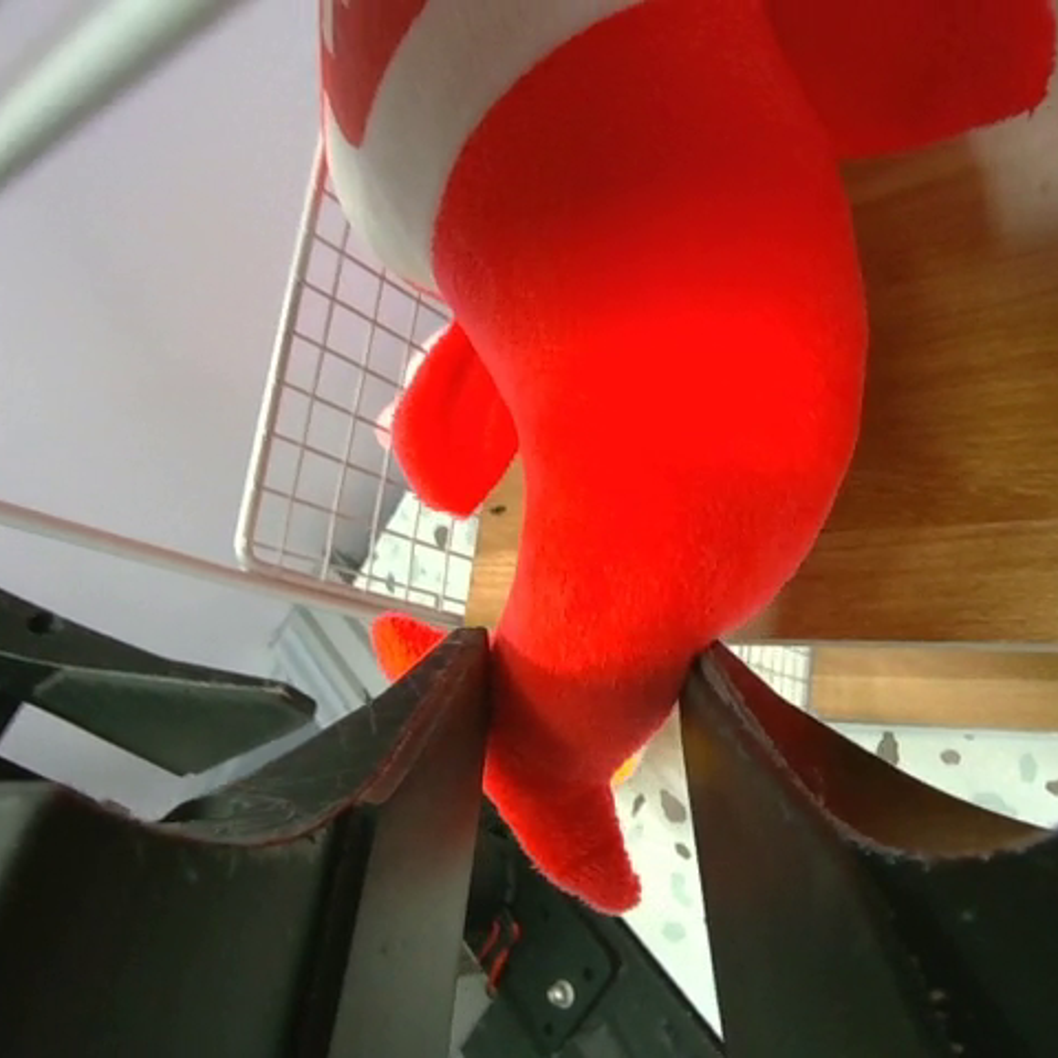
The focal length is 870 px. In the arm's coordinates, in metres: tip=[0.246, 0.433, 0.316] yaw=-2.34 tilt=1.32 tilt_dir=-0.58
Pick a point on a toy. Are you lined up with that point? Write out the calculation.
Toy: at (602, 175)
Spot straight below the gripper: (580, 646)
Offset right in the picture ≈ 0.044 m
Offset up in the picture ≈ 0.038 m
Picture right, in the arm's axes = (cos(yaw), sin(yaw)) = (cos(-2.34), sin(-2.34)) = (-0.696, -0.718)
Picture up, in the arm's axes = (-sin(yaw), cos(yaw)) = (0.718, -0.696)
Move = offset right · picture right + offset up · picture up = 0.044 · (-0.696, -0.718) + 0.038 · (0.718, -0.696) = (-0.003, -0.058) m
Goal = tip + move = (0.246, 0.433) + (-0.003, -0.058) = (0.243, 0.375) m
Distance to move = √((-0.003)² + (-0.058)²) = 0.058 m
Lined up (within 0.02 m)? 0.058 ≥ 0.02, so no
